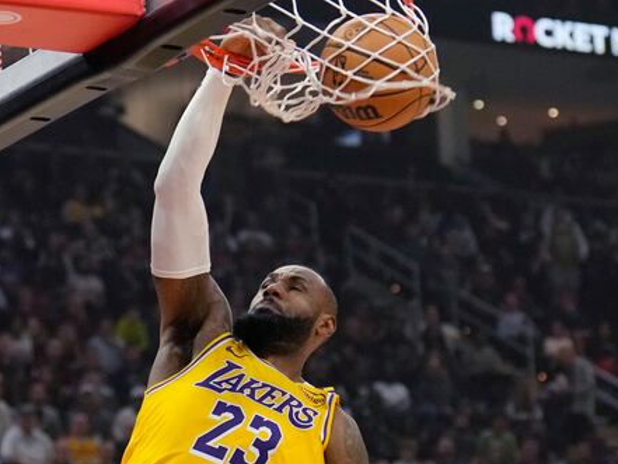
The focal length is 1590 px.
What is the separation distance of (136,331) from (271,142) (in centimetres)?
491

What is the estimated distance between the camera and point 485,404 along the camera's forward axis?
1405cm

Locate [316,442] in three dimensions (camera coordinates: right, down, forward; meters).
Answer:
(0.02, 0.57, 4.34)

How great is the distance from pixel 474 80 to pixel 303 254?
4.33 m

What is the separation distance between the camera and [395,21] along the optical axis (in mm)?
4134

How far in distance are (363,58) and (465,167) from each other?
14390 millimetres

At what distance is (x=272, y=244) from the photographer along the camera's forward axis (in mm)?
15071

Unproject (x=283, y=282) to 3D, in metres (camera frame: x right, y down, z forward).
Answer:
(-0.07, 0.14, 4.56)

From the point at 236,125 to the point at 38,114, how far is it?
44.4ft

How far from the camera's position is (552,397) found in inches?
569

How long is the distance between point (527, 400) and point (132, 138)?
5.14 metres

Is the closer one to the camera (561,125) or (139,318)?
(139,318)

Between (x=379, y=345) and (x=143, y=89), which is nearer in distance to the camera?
(x=379, y=345)

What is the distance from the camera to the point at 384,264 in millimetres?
16268

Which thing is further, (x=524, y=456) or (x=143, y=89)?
(x=143, y=89)

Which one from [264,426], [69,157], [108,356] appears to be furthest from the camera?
[69,157]

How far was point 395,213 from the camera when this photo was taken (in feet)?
54.2

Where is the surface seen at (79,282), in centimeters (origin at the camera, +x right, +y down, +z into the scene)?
(-189, 41, 1305)

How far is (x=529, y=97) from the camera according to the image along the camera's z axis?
1923cm

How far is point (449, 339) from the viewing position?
14835 millimetres

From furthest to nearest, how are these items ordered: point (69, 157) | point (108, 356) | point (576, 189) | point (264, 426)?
point (576, 189)
point (69, 157)
point (108, 356)
point (264, 426)

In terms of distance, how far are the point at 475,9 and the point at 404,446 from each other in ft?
17.6

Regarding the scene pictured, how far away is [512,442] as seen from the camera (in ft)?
43.5
